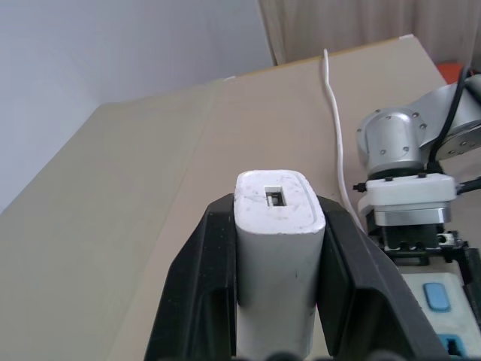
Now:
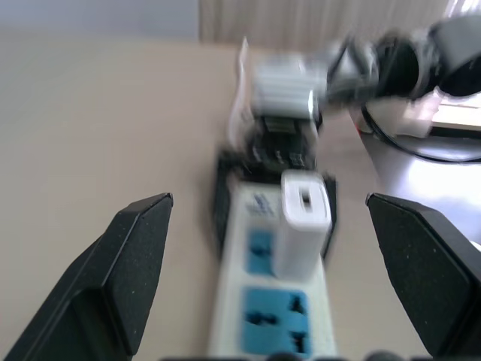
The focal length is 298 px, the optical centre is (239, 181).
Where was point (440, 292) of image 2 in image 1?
on the gripper
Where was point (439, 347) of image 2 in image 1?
on the gripper
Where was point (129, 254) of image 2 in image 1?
on the gripper
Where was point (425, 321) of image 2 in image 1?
on the gripper
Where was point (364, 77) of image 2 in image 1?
out of view
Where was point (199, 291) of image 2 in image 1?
out of view
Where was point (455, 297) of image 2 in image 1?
on the gripper
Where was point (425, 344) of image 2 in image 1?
on the gripper
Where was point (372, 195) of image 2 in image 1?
on the gripper
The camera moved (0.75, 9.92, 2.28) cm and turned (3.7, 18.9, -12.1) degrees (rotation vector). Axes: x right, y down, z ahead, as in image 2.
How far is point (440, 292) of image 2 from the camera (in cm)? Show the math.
Match in image 1: it moves with the camera, so can't triangulate
Estimated depth ~ 6.7 cm
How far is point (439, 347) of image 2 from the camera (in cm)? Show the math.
Match in image 1: it moves with the camera, so can't triangulate
Estimated depth ~ 6.6 cm
